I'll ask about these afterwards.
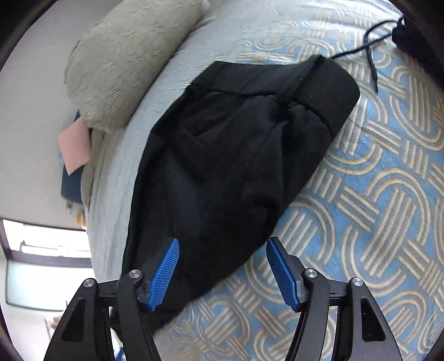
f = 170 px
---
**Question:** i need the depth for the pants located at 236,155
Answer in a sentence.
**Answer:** From where the picture was taken, the pants located at 236,155 is about 13.6 cm away.

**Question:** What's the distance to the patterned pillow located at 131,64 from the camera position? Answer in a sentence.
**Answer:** In camera coordinates, the patterned pillow located at 131,64 has a depth of 33.7 cm.

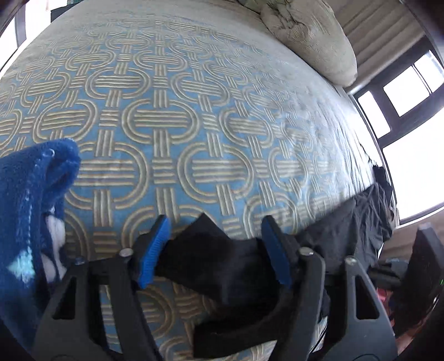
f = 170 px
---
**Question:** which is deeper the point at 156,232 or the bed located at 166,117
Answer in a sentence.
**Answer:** Of the two, the point at 156,232 and the bed located at 166,117, the farther is the bed located at 166,117.

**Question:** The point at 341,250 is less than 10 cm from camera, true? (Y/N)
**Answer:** N

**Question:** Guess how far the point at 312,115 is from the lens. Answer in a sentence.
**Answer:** In camera coordinates, the point at 312,115 has a depth of 34.6 cm.

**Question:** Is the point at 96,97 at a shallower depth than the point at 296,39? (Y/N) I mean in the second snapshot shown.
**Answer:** Y

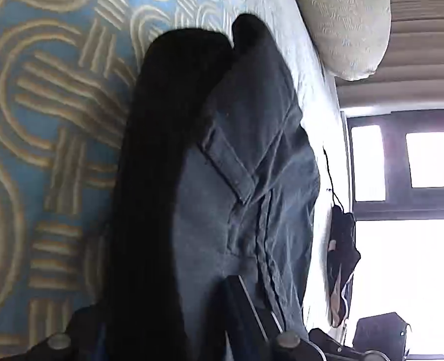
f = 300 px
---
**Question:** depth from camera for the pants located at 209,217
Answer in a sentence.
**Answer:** From the viewpoint of this photo, the pants located at 209,217 is 12.0 cm away.

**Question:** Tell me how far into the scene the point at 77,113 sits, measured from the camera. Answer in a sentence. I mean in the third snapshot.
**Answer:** The range from the camera to the point at 77,113 is 11.8 cm.

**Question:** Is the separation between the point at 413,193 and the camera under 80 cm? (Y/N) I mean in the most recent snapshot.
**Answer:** N

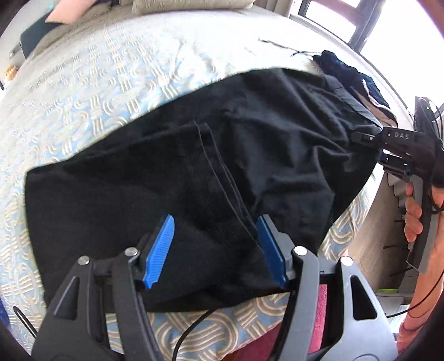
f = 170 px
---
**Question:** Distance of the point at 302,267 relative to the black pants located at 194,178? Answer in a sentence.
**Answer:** The estimated distance from the point at 302,267 to the black pants located at 194,178 is 11.8 cm.

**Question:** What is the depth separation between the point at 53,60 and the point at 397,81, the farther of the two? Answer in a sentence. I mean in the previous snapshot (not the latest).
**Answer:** The range offset of the point at 397,81 beyond the point at 53,60 is 161.3 cm.

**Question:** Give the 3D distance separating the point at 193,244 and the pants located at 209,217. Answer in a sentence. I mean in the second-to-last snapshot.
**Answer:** The segment joining the point at 193,244 and the pants located at 209,217 has a length of 1.5 cm.

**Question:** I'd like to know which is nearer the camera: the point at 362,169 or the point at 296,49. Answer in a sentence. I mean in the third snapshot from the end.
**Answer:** Measured from the camera, the closer of the point at 362,169 and the point at 296,49 is the point at 362,169.

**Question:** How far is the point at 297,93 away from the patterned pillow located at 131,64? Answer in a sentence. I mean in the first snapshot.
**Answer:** The patterned pillow located at 131,64 lies at a distance from the point at 297,93 of about 49.6 cm.

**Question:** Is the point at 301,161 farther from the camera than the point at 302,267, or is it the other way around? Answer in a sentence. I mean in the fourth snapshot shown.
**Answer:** In terms of distance to the camera, between the point at 301,161 and the point at 302,267 the larger belongs to the point at 301,161.

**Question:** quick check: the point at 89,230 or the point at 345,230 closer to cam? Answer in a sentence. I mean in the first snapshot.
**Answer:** Of the point at 89,230 and the point at 345,230, the shallower in depth is the point at 345,230.

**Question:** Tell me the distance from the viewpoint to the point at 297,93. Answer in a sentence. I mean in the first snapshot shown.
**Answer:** The range from the camera to the point at 297,93 is 10.6 cm.

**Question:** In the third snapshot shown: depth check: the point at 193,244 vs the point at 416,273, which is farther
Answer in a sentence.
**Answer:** Between the point at 416,273 and the point at 193,244, the one that lies farther from the camera is the point at 416,273.

